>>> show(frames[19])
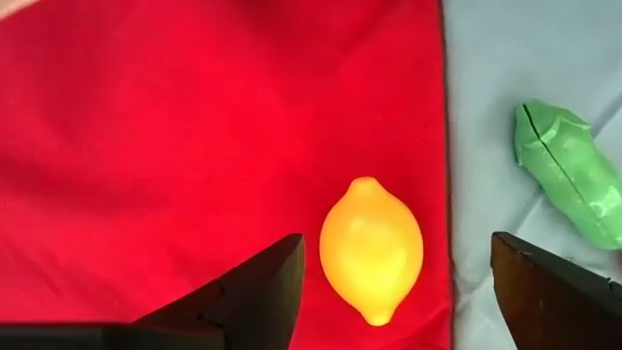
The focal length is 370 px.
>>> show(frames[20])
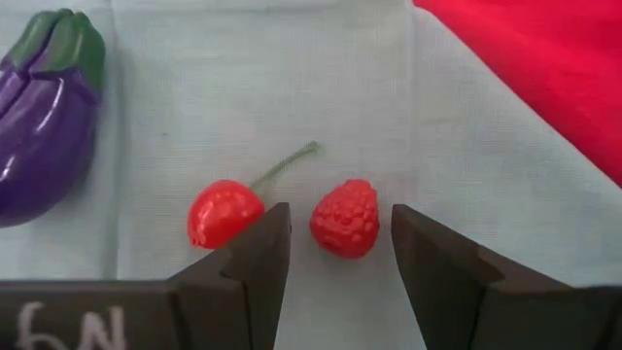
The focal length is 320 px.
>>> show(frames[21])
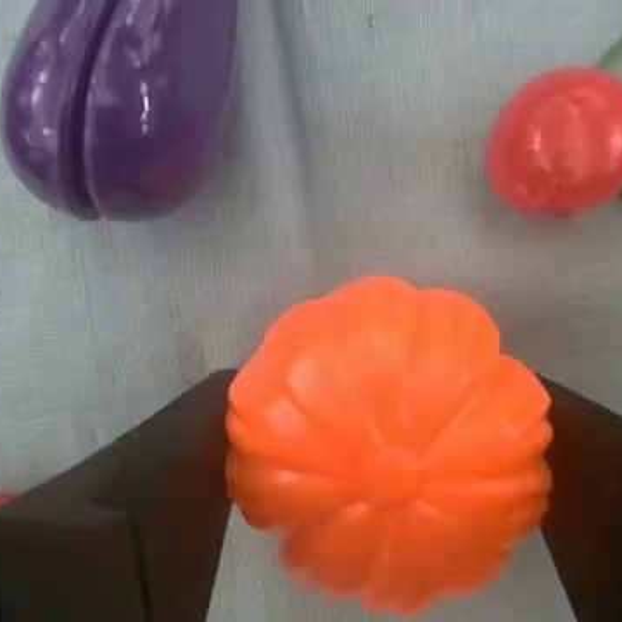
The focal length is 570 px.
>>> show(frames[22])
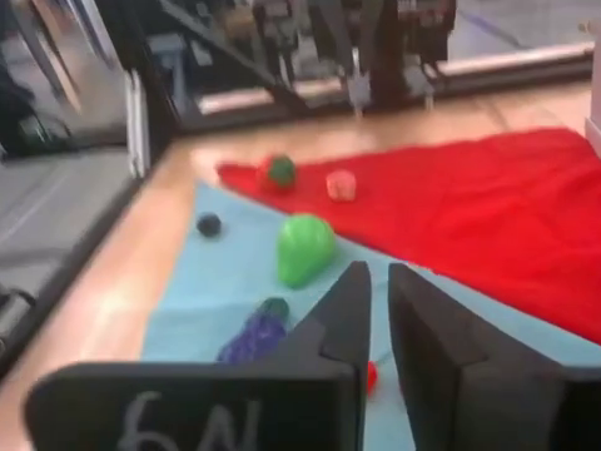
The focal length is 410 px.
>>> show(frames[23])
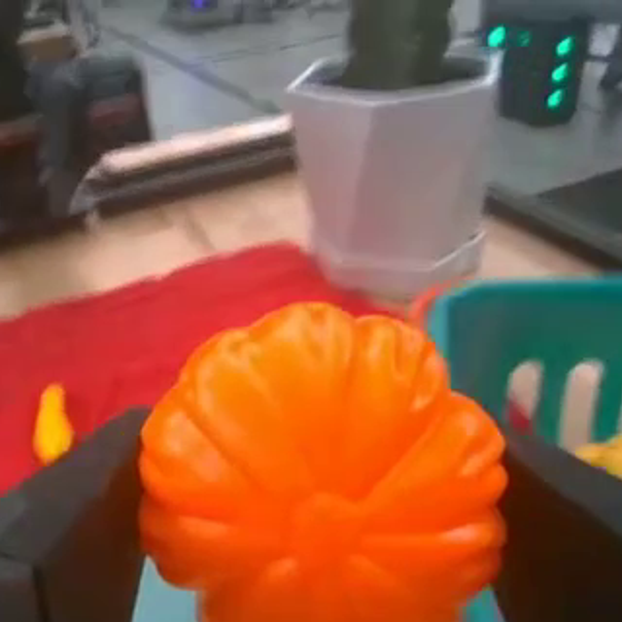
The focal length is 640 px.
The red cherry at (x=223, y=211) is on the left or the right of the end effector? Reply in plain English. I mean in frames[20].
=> Left, I think.
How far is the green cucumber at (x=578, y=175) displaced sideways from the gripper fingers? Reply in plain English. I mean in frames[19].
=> Looks like 9.3 centimeters right.
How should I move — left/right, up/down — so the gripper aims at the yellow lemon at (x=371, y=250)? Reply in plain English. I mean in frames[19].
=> 0.3 centimeters left and 1.7 centimeters down, then it's aligned.
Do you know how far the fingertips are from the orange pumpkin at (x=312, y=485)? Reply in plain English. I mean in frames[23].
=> I'd put it at 2.7 centimeters.
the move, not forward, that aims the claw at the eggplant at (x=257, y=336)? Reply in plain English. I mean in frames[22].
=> Needs 6.3 centimeters left and 10.5 centimeters down to point at the eggplant at (x=257, y=336).
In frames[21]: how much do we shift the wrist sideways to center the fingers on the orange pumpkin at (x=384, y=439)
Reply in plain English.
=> Probably 0.4 centimeters left.
